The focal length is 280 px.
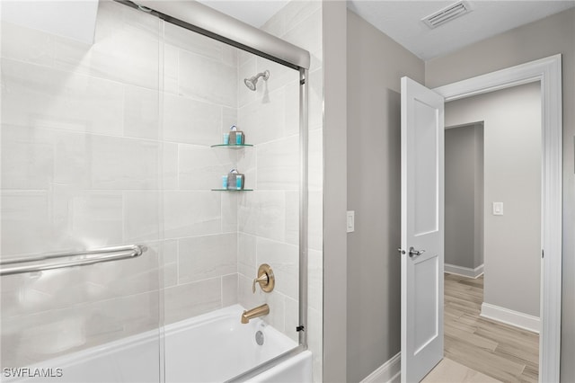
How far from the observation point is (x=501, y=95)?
3.04 m

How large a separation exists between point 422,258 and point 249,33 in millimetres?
1776

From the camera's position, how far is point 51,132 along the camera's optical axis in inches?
33.0

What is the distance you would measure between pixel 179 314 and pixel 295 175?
3.73 ft

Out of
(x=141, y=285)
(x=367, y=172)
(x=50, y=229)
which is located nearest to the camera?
(x=50, y=229)

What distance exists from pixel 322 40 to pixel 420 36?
996mm

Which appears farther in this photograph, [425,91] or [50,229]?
[425,91]

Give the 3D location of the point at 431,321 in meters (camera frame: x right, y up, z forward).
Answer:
(1.08, -0.97, 2.09)

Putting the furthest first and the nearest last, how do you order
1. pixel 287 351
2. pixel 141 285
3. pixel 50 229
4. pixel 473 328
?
pixel 473 328 → pixel 287 351 → pixel 141 285 → pixel 50 229

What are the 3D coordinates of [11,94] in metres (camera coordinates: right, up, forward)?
(-0.79, 0.28, 0.80)

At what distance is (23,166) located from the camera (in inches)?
31.9

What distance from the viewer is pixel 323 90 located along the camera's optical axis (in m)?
1.43

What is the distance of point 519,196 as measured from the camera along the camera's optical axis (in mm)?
2914

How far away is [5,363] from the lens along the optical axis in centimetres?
80

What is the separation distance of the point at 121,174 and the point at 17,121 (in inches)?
11.7

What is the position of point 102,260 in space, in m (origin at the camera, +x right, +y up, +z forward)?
(-0.62, -0.23, 0.93)

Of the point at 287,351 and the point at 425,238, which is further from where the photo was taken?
the point at 425,238

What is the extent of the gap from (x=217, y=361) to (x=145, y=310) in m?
0.90

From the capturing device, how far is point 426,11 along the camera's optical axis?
1.71 m

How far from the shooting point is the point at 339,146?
4.95 ft

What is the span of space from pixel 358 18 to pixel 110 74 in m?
1.50

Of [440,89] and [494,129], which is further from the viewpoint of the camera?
[494,129]

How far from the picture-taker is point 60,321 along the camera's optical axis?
86 centimetres
